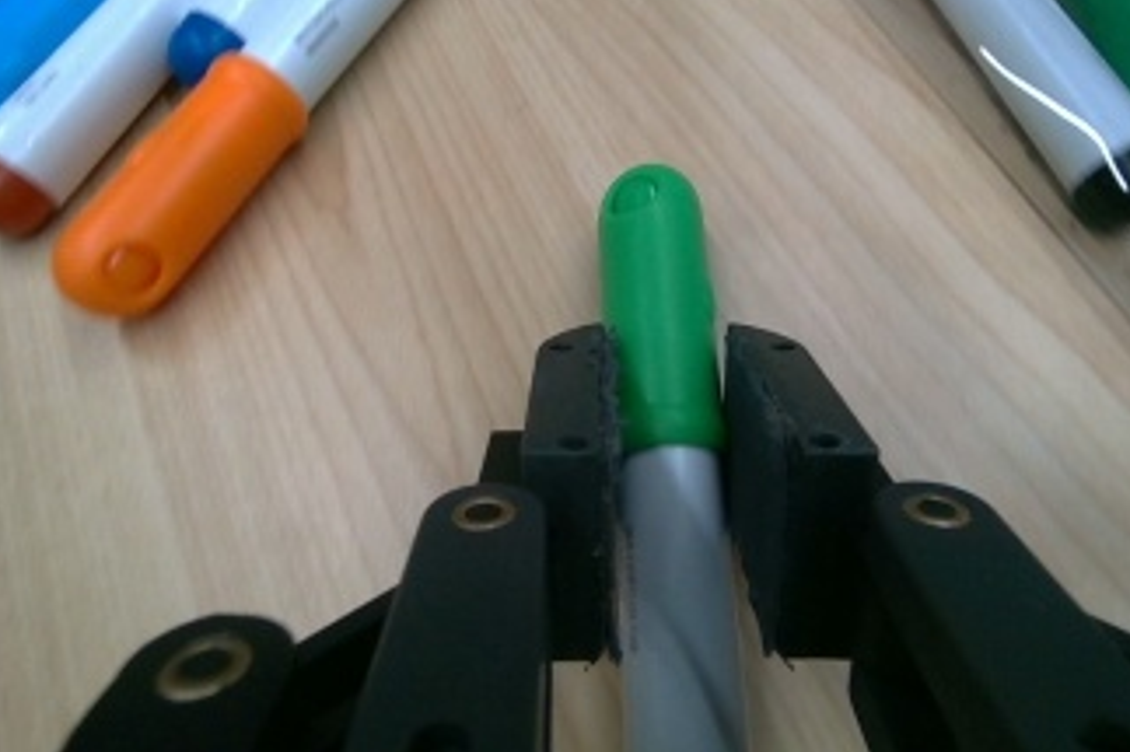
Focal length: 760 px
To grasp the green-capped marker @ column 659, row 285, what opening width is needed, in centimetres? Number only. 1.5
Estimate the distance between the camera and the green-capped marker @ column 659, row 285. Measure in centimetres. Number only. 9.7
